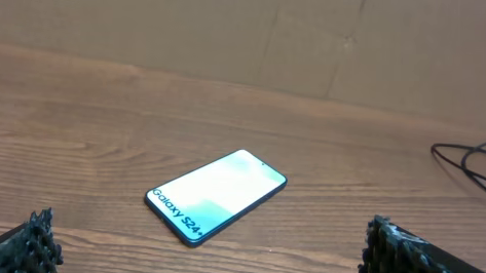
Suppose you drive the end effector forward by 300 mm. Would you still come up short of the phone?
no
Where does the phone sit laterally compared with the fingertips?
10 mm left
